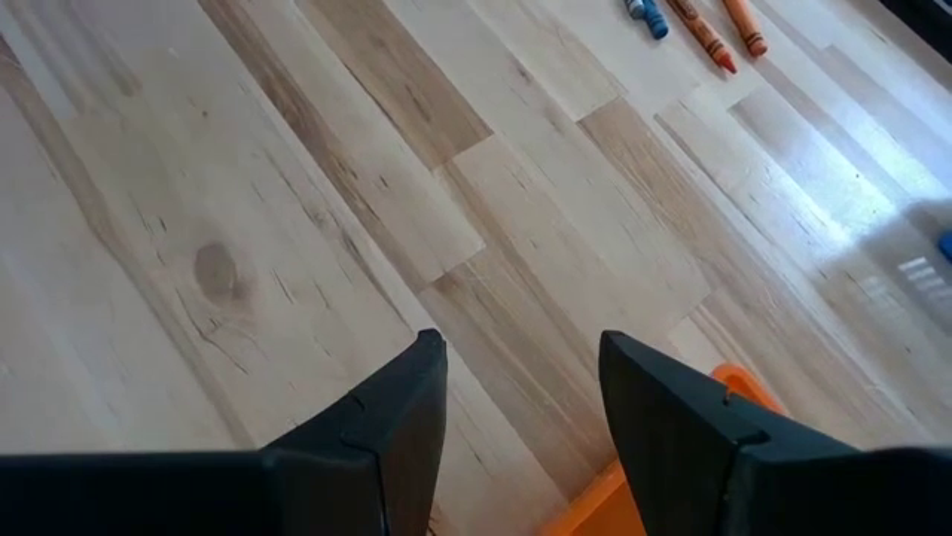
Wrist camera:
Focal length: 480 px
* **the crayon at 705,36 offset from the fingertips along pointing direction (millimeters):** 245
* **the crayon at 705,36 offset above or below gripper aim (wrist camera) (millimeters):** up by 86
* **the crayon at 705,36 lateral side relative to the gripper:** right
